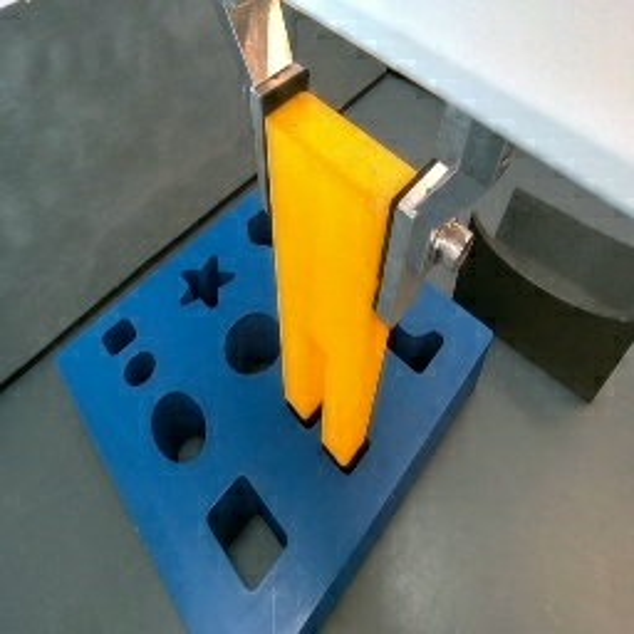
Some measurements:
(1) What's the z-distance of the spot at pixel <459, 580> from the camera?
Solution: 0.237m
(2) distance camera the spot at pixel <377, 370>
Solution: 0.179m
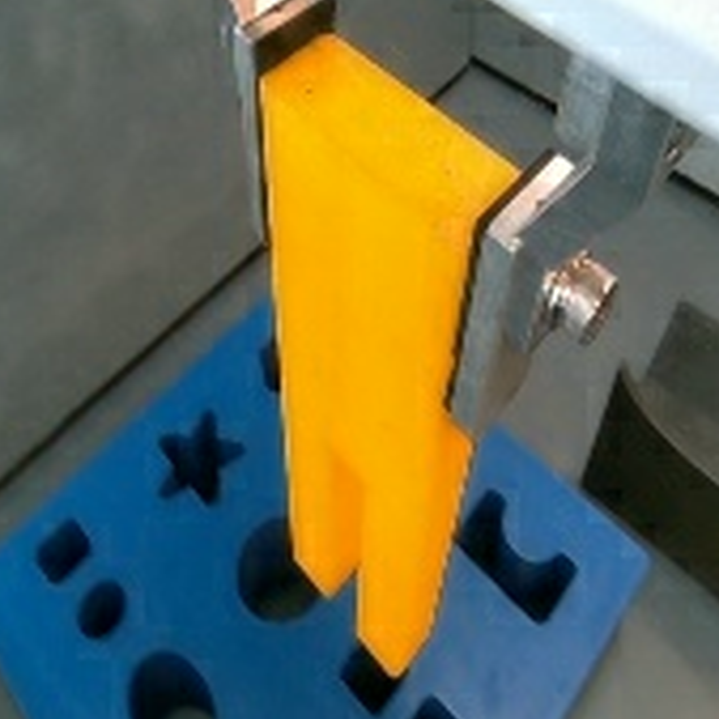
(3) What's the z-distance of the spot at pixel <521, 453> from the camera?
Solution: 0.332m
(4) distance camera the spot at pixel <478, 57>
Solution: 0.603m
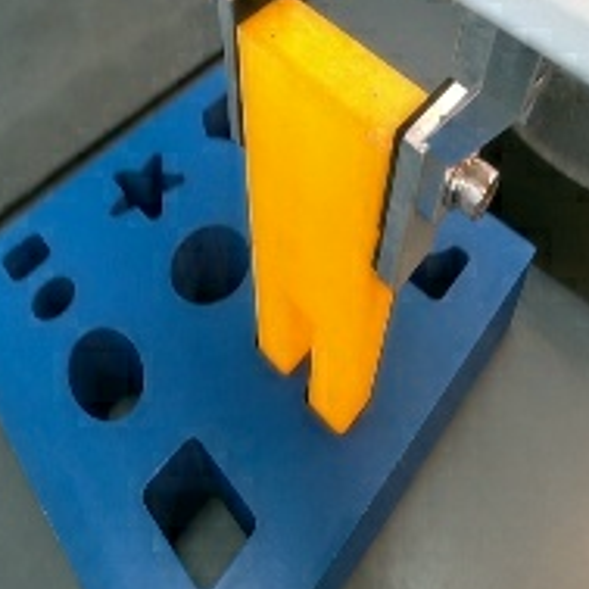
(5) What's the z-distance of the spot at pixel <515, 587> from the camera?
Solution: 0.221m
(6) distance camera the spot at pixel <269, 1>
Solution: 0.133m
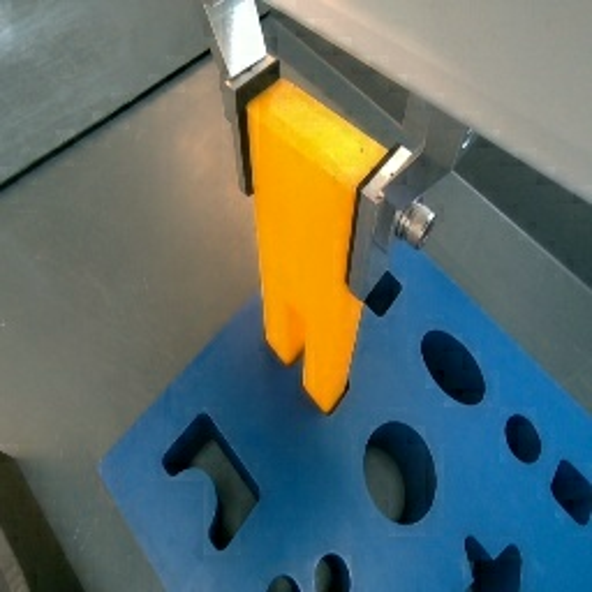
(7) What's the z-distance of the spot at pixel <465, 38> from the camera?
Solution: 0.067m
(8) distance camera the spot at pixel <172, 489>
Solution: 0.194m
